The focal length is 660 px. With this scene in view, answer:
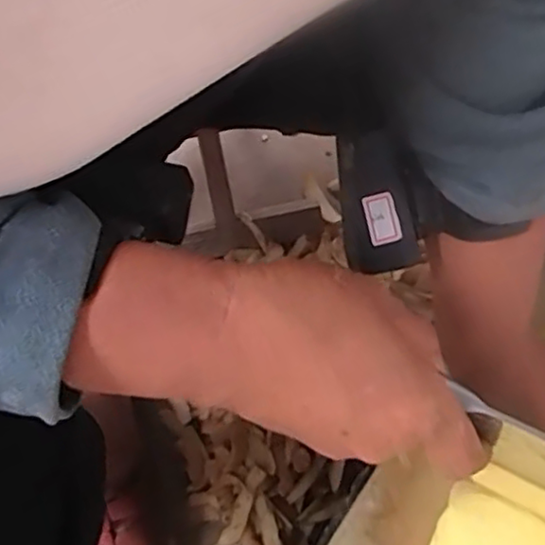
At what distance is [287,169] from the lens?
0.756 meters

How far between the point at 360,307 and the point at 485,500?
0.193 meters

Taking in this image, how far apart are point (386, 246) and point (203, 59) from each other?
0.467ft

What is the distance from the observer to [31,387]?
0.750 ft

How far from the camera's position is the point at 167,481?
65.9cm

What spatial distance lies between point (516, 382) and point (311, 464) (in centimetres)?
31.8

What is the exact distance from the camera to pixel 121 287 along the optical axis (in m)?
0.234

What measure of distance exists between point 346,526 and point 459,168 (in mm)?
224

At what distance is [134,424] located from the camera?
65.3 cm

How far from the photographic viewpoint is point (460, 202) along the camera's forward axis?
0.298m

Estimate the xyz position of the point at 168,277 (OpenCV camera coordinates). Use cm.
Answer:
(-3.7, 0.1, 23.9)

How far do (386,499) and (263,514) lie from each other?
0.259 meters

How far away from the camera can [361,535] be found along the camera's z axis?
0.393 m

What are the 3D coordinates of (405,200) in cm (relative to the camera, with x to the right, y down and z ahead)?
(6.4, -3.6, 31.2)

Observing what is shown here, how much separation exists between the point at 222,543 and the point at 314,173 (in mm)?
394

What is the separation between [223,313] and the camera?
0.239 m

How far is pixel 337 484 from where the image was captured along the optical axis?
0.606m

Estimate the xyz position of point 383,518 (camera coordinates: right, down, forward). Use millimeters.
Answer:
(65, 140, 394)
